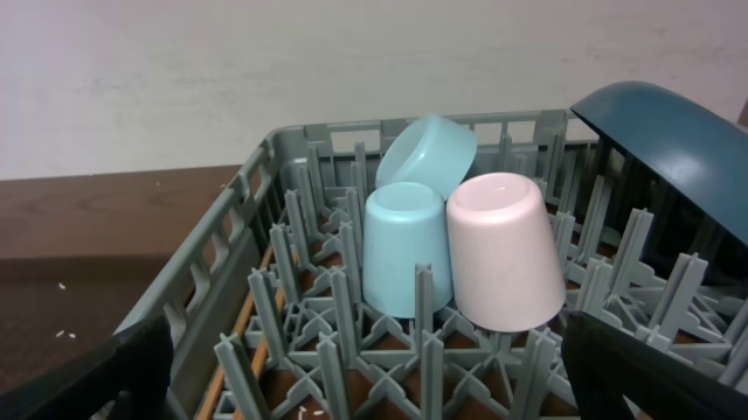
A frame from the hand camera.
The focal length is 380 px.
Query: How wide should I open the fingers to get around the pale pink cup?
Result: About 62 millimetres.
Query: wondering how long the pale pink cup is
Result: About 100 millimetres.
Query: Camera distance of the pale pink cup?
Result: About 217 millimetres.
